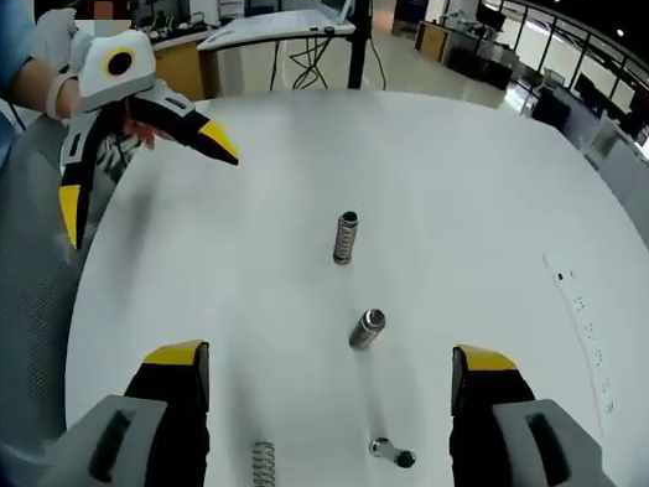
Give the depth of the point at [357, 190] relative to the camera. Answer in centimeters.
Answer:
29.9 cm.
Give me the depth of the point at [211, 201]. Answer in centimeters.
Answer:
The point at [211, 201] sits about 27.8 cm away.
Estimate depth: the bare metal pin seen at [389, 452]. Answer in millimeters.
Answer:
About 118 mm.
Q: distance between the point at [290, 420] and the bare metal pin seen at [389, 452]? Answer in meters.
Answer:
Around 0.075 m.
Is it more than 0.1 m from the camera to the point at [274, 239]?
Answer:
Yes
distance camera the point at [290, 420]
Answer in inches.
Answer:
6.2 in or so.
